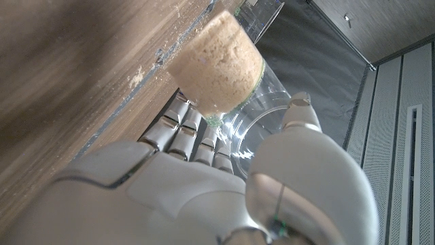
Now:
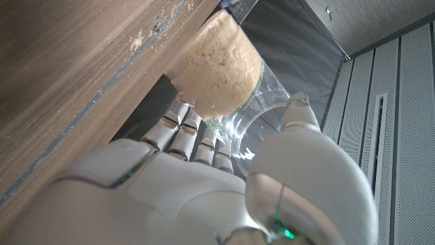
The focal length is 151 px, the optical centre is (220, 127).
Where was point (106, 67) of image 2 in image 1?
[99, 111]
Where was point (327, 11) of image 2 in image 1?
[345, 18]
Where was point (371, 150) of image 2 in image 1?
[405, 170]
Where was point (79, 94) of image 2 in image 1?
[67, 146]
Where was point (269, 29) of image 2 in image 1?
[284, 43]
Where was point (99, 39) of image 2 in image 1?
[84, 90]
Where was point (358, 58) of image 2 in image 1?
[383, 66]
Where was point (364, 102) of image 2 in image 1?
[393, 114]
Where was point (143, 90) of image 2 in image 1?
[150, 116]
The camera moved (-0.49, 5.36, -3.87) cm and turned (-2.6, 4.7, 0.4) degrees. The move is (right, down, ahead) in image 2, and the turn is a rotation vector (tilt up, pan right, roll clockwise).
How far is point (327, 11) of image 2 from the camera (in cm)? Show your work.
Match in image 1: (345, 18)
Lens distortion: small, but non-square pixels can throw off triangulation
Estimated depth ≈ 174.3 cm
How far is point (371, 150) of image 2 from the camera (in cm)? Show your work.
Match in image 1: (405, 170)
Lens distortion: small
Corrected for the turn = (405, 170) rotated by (2.6, -4.7, -0.4) degrees = (375, 158)
Parallax in y = 158 − 150 = 8 px, too small to triangulate
Estimated depth ≈ 130.7 cm
